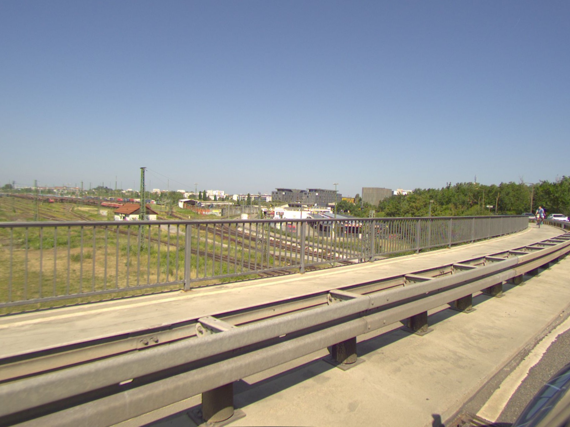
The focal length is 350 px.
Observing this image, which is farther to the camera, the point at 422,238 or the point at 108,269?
the point at 108,269

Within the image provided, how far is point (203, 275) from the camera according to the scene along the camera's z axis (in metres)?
42.5

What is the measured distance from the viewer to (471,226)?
1303 cm

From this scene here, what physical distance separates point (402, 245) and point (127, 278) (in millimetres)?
38730

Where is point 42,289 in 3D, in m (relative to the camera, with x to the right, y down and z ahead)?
(-24.49, 7.36, 34.90)

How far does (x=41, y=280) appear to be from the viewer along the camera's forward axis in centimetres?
3858

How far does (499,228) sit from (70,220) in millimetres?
17196

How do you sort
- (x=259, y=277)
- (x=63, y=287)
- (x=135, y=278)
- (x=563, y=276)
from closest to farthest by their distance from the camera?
1. (x=563, y=276)
2. (x=63, y=287)
3. (x=135, y=278)
4. (x=259, y=277)

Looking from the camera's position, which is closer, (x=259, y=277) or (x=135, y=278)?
(x=135, y=278)

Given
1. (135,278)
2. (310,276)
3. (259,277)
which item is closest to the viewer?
(135,278)

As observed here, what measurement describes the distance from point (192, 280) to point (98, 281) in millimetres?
10192

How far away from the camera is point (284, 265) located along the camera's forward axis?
5410 cm

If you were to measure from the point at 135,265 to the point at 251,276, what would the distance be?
1780 cm

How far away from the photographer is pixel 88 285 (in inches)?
1464

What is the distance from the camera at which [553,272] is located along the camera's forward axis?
8009 millimetres

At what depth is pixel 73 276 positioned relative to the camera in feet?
134

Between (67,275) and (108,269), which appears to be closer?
(67,275)

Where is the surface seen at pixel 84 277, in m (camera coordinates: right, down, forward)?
(-23.65, 7.21, 41.03)

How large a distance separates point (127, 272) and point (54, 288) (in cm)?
944

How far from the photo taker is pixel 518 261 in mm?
5604

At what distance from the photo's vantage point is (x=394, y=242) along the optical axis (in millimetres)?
8882

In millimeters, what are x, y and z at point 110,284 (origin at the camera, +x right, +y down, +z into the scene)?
(-18980, 7435, 37828)

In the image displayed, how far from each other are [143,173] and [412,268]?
5803 cm
